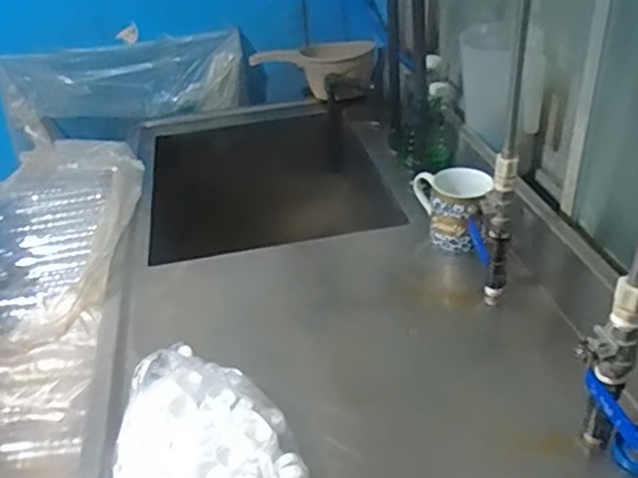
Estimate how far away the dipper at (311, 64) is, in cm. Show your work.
Edge pixels: (249, 65), (376, 56)
Actual size ≈ 29.4 cm
Size in the image = sqrt((376 - 249)^2 + (65 - 56)^2) = 127 px
Focal length ≈ 630 px
Depth = focal length * actual size / size in the image = 630 * 29.4 / 127 = 145.8 cm
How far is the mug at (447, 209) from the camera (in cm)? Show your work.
Edge pixels: (452, 167), (452, 251)
Actual size ≈ 12.8 cm
Size in the image = 251 - 167 = 84 px
Depth = focal length * actual size / size in the image = 630 * 12.8 / 84 = 96.0 cm
